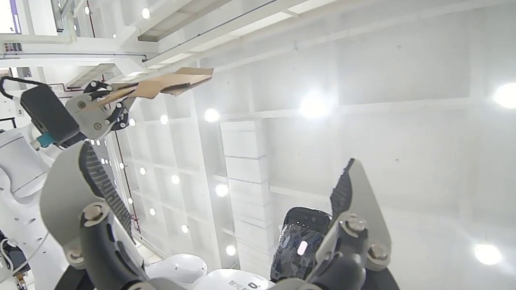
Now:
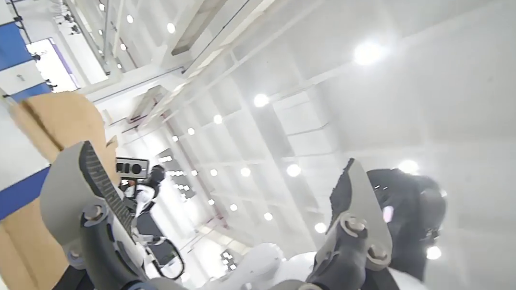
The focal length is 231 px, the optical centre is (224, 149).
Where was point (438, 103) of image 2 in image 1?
hidden
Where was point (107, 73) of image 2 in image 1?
[59, 29]
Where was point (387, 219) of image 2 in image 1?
[301, 251]
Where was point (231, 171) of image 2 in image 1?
[161, 174]
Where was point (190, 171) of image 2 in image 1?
[117, 162]
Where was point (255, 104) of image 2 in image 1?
[205, 118]
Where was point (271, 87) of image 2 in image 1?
[224, 107]
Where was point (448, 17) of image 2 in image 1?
[381, 100]
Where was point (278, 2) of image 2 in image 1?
[254, 34]
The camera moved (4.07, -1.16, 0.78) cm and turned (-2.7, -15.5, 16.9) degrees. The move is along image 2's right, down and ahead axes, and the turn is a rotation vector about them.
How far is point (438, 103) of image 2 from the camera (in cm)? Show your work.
In image 1: hidden, so can't triangulate
Depth ≈ 380.7 cm
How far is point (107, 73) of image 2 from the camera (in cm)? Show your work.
In image 1: (59, 29)
Lens distortion: too large to triangulate
Depth ≈ 681.3 cm
